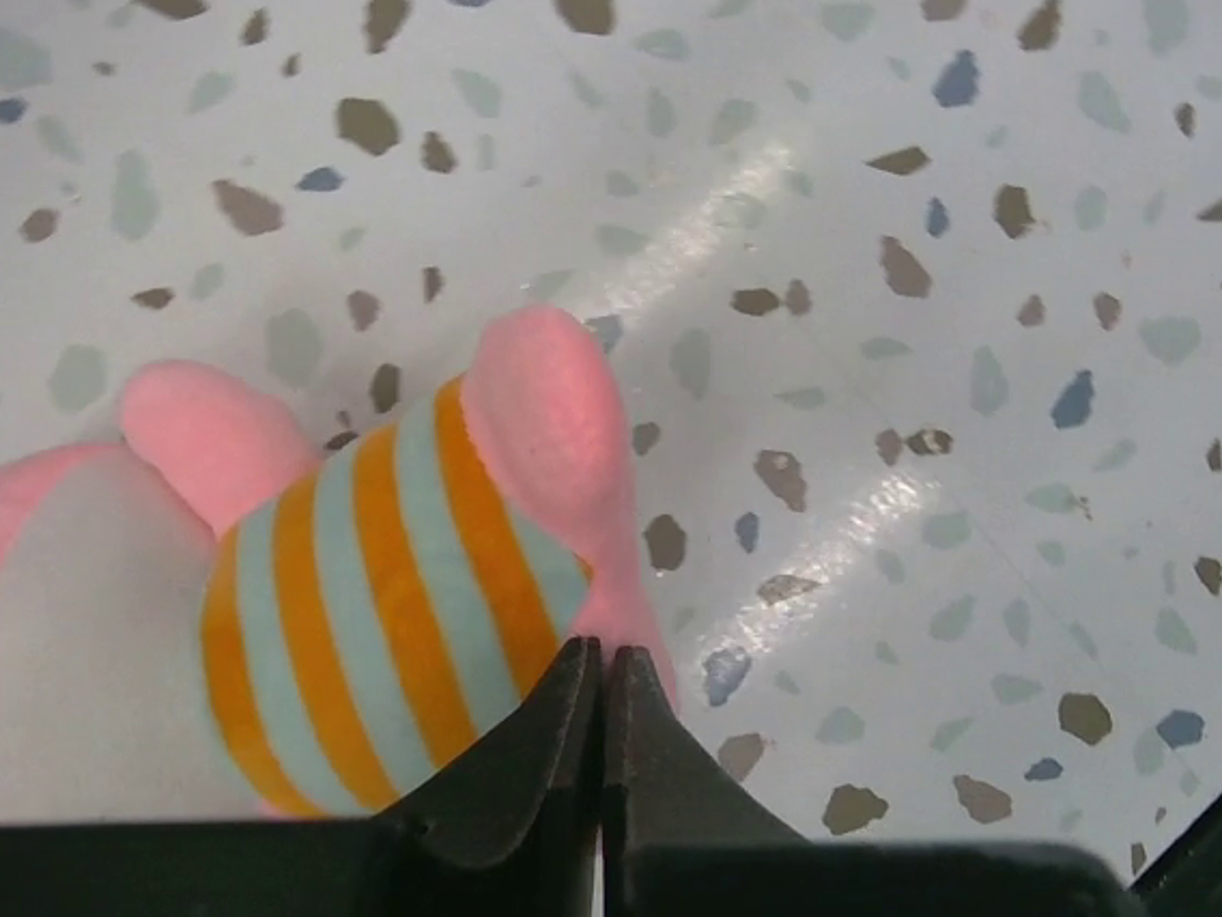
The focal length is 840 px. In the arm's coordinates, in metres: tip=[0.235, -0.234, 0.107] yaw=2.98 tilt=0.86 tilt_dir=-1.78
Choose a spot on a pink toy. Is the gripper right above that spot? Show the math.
Pink toy: at (194, 631)
Spot straight below the gripper: (602, 612)
Gap right in the image ≈ -0.084 m
Gap up in the image ≈ 0.003 m
Image right, in the arm's axes = (cos(yaw), sin(yaw)) = (cos(2.98), sin(2.98)) = (-0.987, 0.161)
Image up, in the arm's axes = (-sin(yaw), cos(yaw)) = (-0.161, -0.987)
Move = gap right × image right + gap up × image up = -0.084 × (-0.987, 0.161) + 0.003 × (-0.161, -0.987) = (0.082, -0.016) m
Goal = tip + move = (0.235, -0.234) + (0.082, -0.016) = (0.317, -0.250) m
Length of the move = √(0.082² + (-0.016)²) = 0.084 m
Lined up (within 0.02 m)? 0.084 ≥ 0.02, so no
